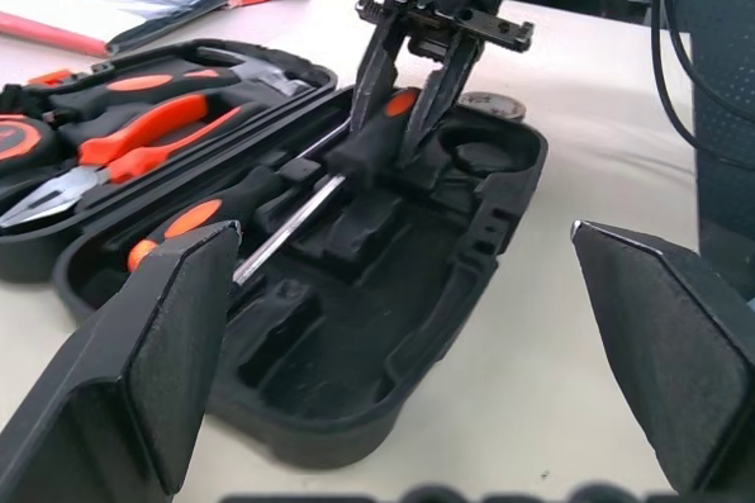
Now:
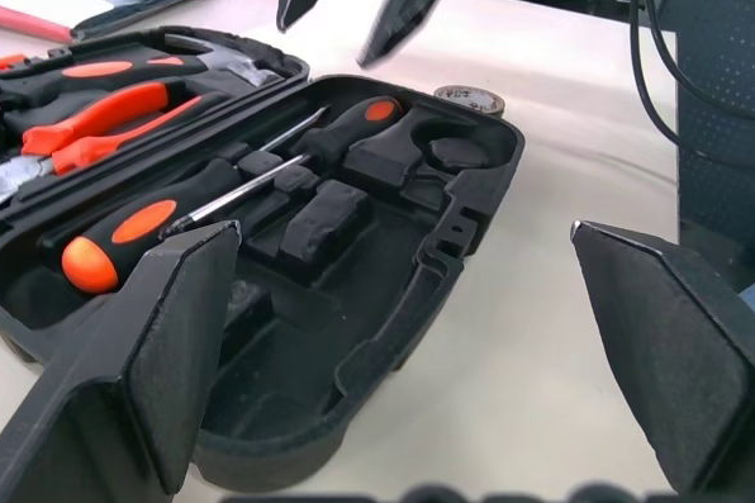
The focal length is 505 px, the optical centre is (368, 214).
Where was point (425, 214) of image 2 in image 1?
[455, 216]
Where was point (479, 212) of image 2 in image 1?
[509, 213]
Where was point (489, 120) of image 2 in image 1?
[512, 125]
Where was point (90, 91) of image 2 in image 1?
[135, 104]
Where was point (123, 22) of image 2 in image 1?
[154, 35]
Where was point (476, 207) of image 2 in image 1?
[506, 208]
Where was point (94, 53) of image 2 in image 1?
[133, 67]
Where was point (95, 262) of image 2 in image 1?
hidden
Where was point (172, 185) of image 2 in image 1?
[220, 192]
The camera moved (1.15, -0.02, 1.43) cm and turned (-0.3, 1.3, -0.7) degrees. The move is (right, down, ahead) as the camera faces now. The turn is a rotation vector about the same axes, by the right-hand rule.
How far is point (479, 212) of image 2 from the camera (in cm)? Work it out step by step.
Same point in image 1: (509, 213)
Lens distortion: small
Without the rotation = (509, 213) rotated by (0.3, -1.3, 0.7) degrees = (497, 212)
Shift in x = 497 − 479 = 18 px
Pixels from centre = 497 − 368 = 129 px
Depth = (focal length × move right − pixels from centre × move ahead) ÷ shift = (505 × 1.15 − 129 × 1.43) ÷ 18 = (580.75 − 184.47) ÷ 18 = 396.28 ÷ 18 = 22.0 cm
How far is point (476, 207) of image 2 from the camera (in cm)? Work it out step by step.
Same point in image 1: (506, 208)
Lens distortion: small
Without the rotation = (506, 208) rotated by (0.3, -1.3, 0.7) degrees = (494, 207)
Shift in x = 494 − 476 = 18 px
Pixels from centre = 494 − 368 = 126 px
Depth = (focal length × move right − pixels from centre × move ahead) ÷ shift = (505 × 1.15 − 126 × 1.43) ÷ 18 = (580.75 − 180.18) ÷ 18 = 400.57 ÷ 18 = 22.3 cm
